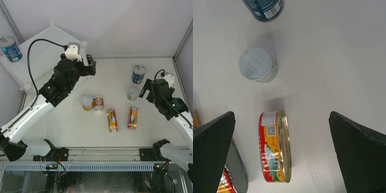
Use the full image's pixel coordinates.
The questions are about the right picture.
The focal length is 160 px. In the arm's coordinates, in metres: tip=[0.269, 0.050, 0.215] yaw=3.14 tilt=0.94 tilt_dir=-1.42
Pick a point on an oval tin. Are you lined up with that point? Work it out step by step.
Oval tin: at (274, 147)
Going straight down, the gripper lands at: (300, 106)
Gap right in the image ≈ -0.044 m
Gap up in the image ≈ -0.074 m
Image right, in the arm's axes = (cos(yaw), sin(yaw)) = (cos(3.14), sin(3.14)) = (-1.000, 0.002)
Image up, in the arm's axes = (-sin(yaw), cos(yaw)) = (-0.002, -1.000)
Move = gap right × image right + gap up × image up = -0.044 × (-1.000, 0.002) + (-0.074) × (-0.002, -1.000) = (0.044, 0.074) m
Target = tip + move = (0.269, 0.050) + (0.044, 0.074) = (0.313, 0.124) m
Distance to move = √(0.044² + 0.074²) = 0.086 m
Lined up (within 0.02 m)? 0.086 ≥ 0.02, so no
